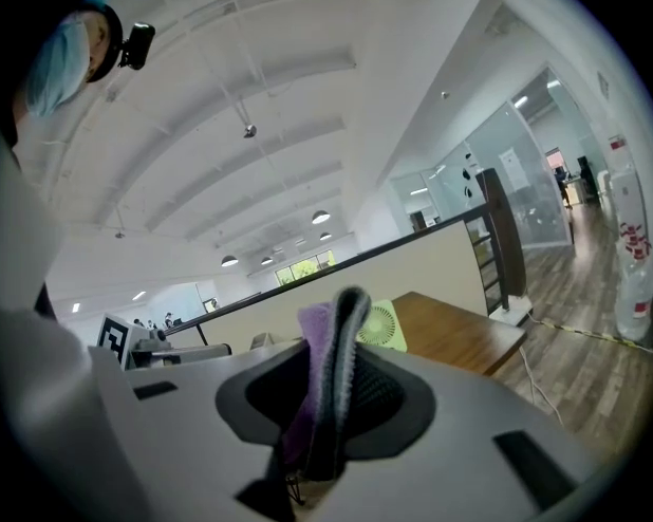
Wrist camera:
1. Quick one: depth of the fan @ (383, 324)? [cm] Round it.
42
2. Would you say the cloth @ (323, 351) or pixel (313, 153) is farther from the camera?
pixel (313, 153)
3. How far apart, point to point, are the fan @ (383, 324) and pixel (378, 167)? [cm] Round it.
289
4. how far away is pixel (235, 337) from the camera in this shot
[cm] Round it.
82
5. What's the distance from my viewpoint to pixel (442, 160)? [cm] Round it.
294
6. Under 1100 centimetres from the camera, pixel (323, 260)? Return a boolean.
True
